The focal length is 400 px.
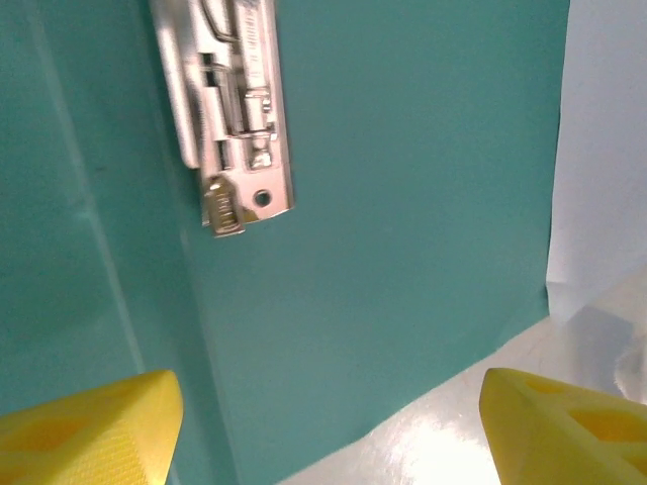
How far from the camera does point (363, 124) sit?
0.134 metres

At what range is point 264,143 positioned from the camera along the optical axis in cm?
11.2

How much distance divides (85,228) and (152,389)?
4.5 centimetres

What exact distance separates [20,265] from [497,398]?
0.113 m

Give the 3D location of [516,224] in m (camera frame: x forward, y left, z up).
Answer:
(0.197, -0.096, 0.009)

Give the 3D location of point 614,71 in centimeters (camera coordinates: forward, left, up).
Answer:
(21.0, -15.5, 9.1)

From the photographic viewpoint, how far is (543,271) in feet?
0.735

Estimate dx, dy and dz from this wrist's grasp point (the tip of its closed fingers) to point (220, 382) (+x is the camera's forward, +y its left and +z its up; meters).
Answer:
(0.037, 0.036, -0.011)

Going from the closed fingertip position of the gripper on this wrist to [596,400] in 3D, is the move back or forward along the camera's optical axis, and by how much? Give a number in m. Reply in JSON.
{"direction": "back", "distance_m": 0.021}

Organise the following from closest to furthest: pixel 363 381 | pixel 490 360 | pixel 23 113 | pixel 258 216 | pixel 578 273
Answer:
1. pixel 23 113
2. pixel 258 216
3. pixel 363 381
4. pixel 490 360
5. pixel 578 273

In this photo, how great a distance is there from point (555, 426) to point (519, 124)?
149 millimetres

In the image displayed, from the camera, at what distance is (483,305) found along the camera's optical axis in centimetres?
20.0

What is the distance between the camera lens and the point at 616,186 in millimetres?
244

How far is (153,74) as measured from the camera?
0.097 metres

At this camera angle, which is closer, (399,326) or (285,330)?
(285,330)

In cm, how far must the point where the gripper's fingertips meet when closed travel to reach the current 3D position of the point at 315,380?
6.2

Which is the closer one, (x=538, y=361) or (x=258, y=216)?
(x=258, y=216)

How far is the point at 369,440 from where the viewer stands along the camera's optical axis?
7.12 inches

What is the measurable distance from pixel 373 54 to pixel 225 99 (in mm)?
54

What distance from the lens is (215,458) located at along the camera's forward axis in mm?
138

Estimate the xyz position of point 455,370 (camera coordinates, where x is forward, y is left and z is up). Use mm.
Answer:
(202, -67, -65)

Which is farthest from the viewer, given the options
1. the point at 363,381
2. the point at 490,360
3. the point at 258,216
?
the point at 490,360

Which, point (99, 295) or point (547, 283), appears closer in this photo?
point (99, 295)

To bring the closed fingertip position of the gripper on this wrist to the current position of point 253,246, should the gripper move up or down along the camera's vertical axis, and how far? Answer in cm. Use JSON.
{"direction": "up", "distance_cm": 3.4}

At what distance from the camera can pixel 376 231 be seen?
0.490 feet

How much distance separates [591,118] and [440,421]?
18.0 cm

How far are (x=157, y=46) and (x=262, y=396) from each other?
0.114 m
